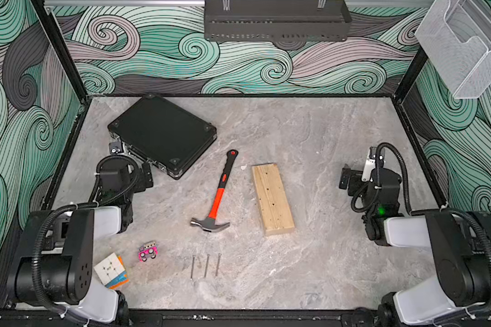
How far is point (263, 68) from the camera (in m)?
1.193
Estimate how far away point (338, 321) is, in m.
0.768
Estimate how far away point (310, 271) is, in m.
0.836
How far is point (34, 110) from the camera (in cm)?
98.0
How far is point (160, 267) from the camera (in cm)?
84.4
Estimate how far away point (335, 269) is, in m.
0.841
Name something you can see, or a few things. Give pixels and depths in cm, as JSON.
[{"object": "black hard case", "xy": [154, 128], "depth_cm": 105.9}]
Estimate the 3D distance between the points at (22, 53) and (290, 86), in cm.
87.5
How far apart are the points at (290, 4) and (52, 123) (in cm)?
82.8
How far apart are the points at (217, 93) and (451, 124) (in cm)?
76.8
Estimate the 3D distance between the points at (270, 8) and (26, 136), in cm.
78.6
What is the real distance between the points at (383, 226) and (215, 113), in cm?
66.9
